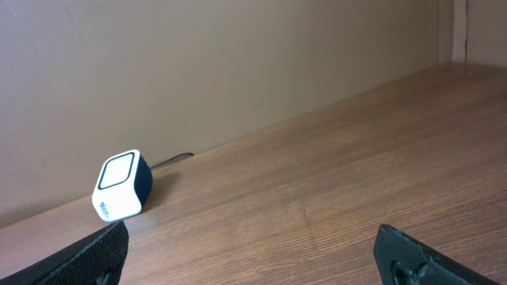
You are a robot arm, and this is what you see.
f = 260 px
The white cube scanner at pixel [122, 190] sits 44.4 cm from the gripper's fingertips.
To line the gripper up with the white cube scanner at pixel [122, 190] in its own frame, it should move 23.8 cm to the left and 20.4 cm down.
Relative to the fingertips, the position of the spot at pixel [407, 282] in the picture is lower.
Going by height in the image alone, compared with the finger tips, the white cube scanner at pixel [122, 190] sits higher.
